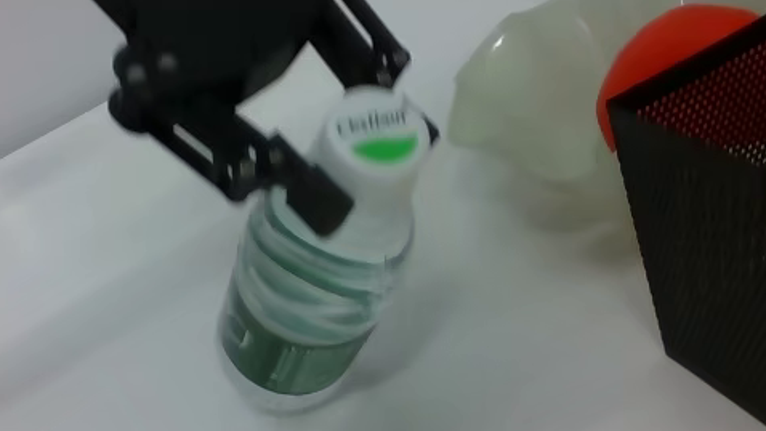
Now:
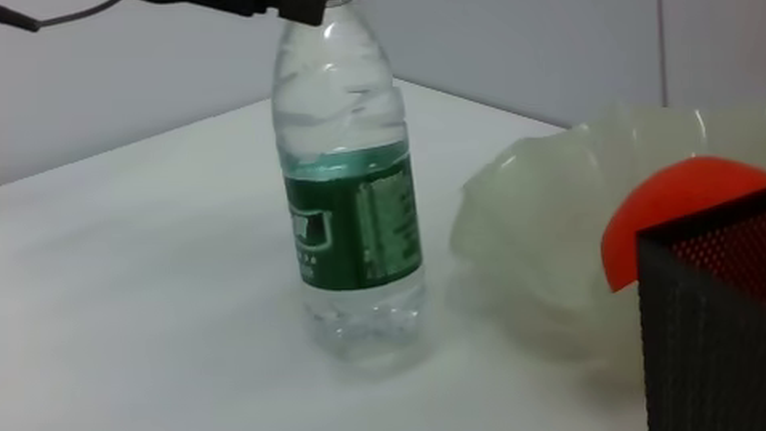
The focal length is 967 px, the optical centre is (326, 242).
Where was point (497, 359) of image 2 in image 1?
[509, 239]
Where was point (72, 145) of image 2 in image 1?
[80, 93]
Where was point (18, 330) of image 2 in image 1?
[57, 283]
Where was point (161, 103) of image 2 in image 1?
hidden
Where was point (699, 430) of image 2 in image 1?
[693, 279]
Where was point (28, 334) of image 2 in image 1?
[67, 285]
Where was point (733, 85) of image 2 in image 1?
out of view
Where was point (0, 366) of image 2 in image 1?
[47, 319]
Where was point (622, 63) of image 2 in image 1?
out of view
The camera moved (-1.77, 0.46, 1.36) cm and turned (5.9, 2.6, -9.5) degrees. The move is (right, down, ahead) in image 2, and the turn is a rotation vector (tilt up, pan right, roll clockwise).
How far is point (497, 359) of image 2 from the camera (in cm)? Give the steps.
Match in image 1: (509, 239)
Lens distortion: small
Without the rotation = (509, 239) rotated by (-5.9, -2.6, 9.5) degrees = (455, 365)
Shift in x = 455 − 497 = -42 px
Pixels from centre = 455 − 326 = 129 px
Depth = (focal length × move right − pixels from centre × move ahead) / shift = (967 × (-1.77) − 129 × 1.36) / (-42) = (-1711.59 − 175.44) / (-42) = -1887.03 / (-42) = 44.9 cm
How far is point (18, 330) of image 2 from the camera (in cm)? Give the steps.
Match in image 1: (57, 283)
Lens distortion: small
Without the rotation = (57, 283) rotated by (-5.9, -2.6, 9.5) degrees = (-4, 335)
Shift in x = -4 − 18 = -22 px
Pixels from centre = -4 − 326 = -330 px
Depth = (focal length × move right − pixels from centre × move ahead) / shift = (967 × (-1.77) − (-330) × 1.36) / (-22) = (-1711.59 − (-448.8)) / (-22) = -1262.79 / (-22) = 57.4 cm
